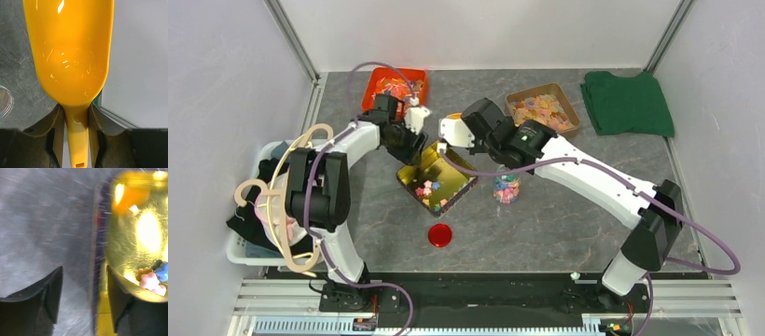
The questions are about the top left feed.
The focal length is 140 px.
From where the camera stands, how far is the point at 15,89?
0.347 metres

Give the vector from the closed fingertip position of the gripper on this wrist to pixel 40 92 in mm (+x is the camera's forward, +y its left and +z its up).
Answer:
(269, 127, -6)

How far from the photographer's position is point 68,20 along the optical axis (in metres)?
0.096

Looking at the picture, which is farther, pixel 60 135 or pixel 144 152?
pixel 60 135

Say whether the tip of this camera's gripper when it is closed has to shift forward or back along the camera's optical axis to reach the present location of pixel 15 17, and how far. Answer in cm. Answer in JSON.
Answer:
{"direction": "forward", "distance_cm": 13.5}

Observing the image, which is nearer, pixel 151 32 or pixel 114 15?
pixel 151 32

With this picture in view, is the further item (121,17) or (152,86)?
(152,86)

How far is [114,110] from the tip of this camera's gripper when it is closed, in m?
0.696

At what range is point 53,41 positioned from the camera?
99 mm

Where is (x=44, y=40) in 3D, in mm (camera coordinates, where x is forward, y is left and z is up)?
(98, 28, 31)

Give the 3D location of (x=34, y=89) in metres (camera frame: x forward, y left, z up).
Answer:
(0.393, 0.146, -0.016)

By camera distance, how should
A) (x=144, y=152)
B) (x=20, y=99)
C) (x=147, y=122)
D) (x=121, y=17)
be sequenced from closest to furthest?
(x=144, y=152), (x=20, y=99), (x=121, y=17), (x=147, y=122)

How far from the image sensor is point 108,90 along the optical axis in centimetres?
75.2

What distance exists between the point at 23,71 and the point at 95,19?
297 millimetres

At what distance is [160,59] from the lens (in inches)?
19.71

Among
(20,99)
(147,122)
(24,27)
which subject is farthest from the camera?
(147,122)

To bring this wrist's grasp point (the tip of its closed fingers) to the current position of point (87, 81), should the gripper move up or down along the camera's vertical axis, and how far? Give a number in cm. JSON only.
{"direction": "up", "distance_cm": 2.4}

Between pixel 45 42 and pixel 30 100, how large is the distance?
0.337 metres

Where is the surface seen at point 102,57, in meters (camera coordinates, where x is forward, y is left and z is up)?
(0.110, -0.014, 0.021)

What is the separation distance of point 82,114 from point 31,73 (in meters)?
0.288

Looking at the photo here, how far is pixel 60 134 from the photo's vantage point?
9.5 cm

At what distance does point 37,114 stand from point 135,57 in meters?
0.431

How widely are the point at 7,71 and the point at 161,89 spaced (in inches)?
21.64

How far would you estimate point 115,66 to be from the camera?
643mm

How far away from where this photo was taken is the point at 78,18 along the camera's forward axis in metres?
0.097

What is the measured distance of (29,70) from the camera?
1.172 feet

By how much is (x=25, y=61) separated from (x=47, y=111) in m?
0.208
